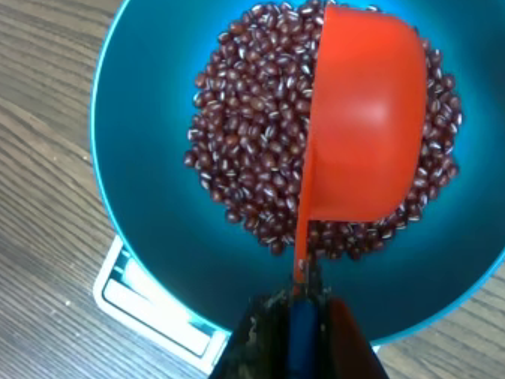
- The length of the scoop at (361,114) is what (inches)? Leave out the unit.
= 2.2
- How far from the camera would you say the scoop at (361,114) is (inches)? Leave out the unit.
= 4.6
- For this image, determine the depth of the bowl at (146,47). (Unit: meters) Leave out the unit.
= 0.200
